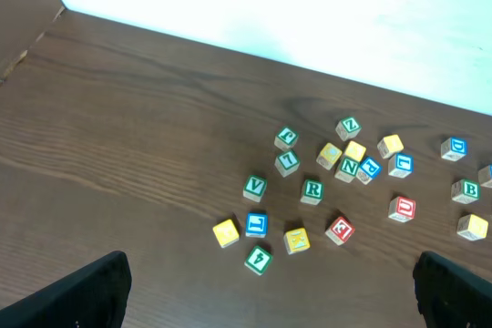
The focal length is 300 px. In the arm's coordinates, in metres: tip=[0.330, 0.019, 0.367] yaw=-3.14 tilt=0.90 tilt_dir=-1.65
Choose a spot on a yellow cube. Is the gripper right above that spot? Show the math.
Yellow cube: at (224, 230)
Going straight down, the gripper lands at: (240, 296)
Error right in the image ≈ -0.029 m
Error up in the image ≈ 0.088 m
Image right, in the arm's axes = (cos(yaw), sin(yaw)) = (cos(-3.14), sin(-3.14)) = (-1.000, -0.002)
Image up, in the arm's axes = (-sin(yaw), cos(yaw)) = (0.002, -1.000)
Move = error right × image right + error up × image up = -0.029 × (-1.000, -0.002) + 0.088 × (0.002, -1.000) = (0.029, -0.088) m
Target = tip + move = (0.330, 0.019) + (0.029, -0.088) = (0.359, -0.069) m
Distance to move = √(0.029² + (-0.088)²) = 0.093 m
Lined up (within 0.02 m)? 0.093 ≥ 0.02, so no
